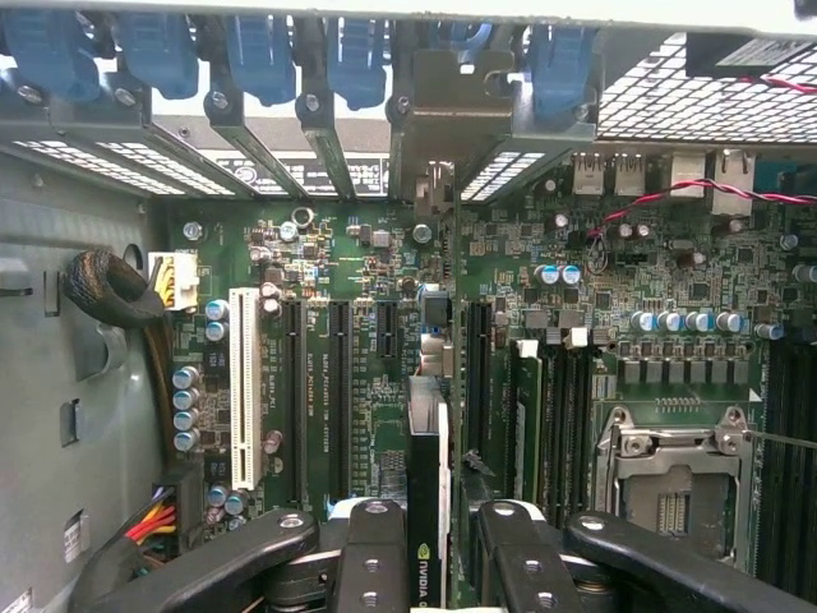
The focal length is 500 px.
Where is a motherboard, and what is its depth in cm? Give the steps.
Location: (600, 348)
Endpoints: (181, 418), (769, 355)
Span in pixels = √((769 - 181)² + (418 - 355)²) = 591 px
Real span ≈ 27.0 cm
Distance = focal length × real span / span in pixels = 500 × 27.0 / 591 = 22.8 cm
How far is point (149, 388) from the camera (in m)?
0.215
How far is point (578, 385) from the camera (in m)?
0.228
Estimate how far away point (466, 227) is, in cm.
22.4
